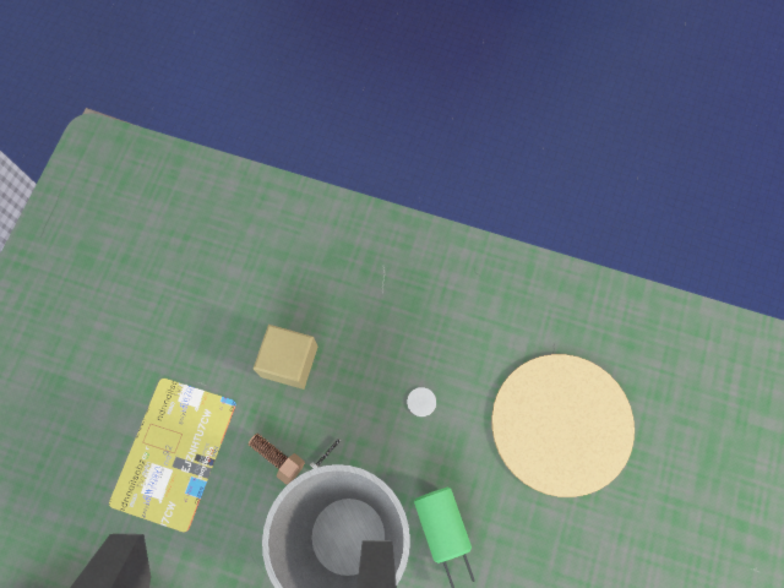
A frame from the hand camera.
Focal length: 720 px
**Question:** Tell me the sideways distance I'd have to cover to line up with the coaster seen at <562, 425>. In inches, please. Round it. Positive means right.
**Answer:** 5

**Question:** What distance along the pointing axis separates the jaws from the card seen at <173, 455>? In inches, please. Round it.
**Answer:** 12

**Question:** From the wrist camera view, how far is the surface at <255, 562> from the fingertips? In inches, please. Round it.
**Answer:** 14

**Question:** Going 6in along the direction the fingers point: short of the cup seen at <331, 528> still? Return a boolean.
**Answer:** true

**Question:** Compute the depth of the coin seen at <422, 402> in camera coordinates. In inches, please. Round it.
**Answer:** 19

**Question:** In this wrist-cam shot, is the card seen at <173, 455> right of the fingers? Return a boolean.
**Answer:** false

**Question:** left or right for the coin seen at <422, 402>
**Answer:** right

